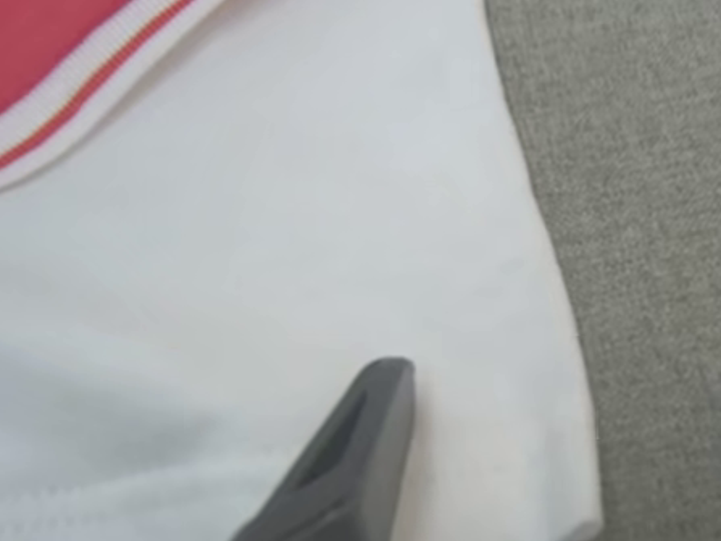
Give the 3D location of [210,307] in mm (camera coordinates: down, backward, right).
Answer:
(6, -133, -22)

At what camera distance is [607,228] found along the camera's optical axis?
0.115 meters

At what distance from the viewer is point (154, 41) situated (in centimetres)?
16.3

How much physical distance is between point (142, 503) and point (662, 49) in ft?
0.350

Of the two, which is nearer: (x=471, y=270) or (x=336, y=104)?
(x=471, y=270)

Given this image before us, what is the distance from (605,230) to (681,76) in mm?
32

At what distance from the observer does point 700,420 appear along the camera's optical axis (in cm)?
9.6

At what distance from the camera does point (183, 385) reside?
0.125 metres

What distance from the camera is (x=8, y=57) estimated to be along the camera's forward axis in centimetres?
17.3

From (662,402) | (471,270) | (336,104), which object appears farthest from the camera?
(336,104)

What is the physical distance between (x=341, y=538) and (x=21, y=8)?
13.5 cm

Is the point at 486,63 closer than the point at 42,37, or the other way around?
the point at 486,63

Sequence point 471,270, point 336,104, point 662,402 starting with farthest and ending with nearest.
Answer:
point 336,104, point 471,270, point 662,402

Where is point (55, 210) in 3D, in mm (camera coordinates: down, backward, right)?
(-9, -152, -48)

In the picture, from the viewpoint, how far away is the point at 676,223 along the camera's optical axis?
11.1 cm

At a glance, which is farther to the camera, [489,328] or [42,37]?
[42,37]

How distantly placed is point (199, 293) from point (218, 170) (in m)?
0.023

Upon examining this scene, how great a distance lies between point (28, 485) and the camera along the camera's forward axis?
12.5cm

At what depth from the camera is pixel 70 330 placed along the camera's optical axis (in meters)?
0.136

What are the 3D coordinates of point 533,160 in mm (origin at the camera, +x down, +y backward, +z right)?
(-18, -127, 27)

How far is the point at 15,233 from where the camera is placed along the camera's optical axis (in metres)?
0.151
